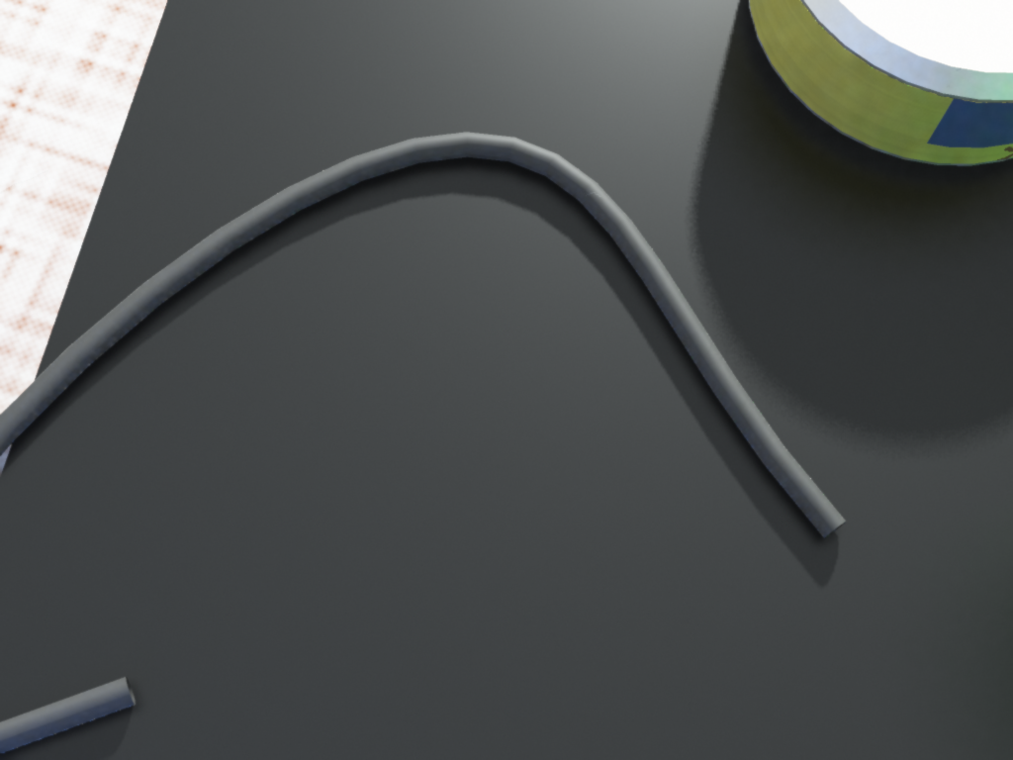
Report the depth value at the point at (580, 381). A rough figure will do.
13 inches
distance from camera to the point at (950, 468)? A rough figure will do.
13 inches
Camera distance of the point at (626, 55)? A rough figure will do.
14 inches
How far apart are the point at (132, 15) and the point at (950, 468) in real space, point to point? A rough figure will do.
8 inches
